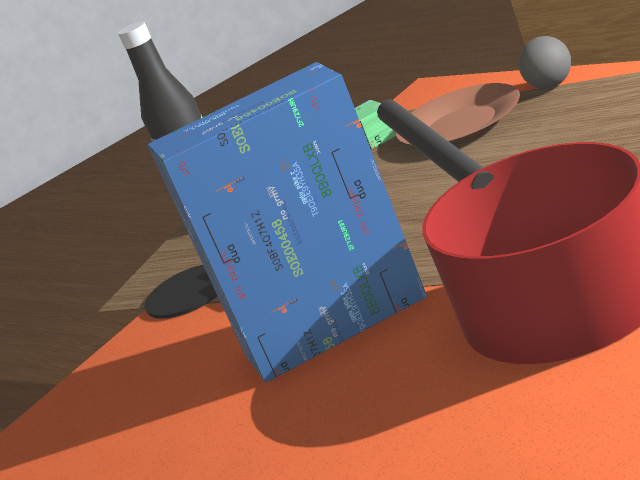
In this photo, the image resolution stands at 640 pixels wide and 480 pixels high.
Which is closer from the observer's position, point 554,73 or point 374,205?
point 374,205

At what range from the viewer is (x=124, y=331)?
125.1 cm

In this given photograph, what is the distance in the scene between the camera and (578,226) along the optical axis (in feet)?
3.46

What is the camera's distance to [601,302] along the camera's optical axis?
0.91 meters

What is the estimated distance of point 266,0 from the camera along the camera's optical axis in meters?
4.77

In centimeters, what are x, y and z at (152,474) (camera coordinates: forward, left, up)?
(100.3, 13.1, -18.4)

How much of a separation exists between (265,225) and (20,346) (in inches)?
95.06

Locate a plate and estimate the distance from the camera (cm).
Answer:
(467, 110), 141.5 cm

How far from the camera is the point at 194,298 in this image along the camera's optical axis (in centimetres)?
124.7

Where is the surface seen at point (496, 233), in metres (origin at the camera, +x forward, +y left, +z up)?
(1.058, -0.146, 0.005)

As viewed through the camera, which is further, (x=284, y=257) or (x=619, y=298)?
(x=284, y=257)

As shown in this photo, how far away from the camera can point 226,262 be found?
1.02 metres

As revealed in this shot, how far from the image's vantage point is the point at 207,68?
469.5 cm

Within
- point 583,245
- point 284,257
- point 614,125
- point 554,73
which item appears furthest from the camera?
point 554,73

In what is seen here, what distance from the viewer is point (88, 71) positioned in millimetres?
4457

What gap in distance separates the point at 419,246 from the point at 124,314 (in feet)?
7.06

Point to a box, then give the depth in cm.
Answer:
(290, 218), 102.4 cm

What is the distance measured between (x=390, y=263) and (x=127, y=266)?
2.51 metres

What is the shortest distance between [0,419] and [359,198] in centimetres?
213.8
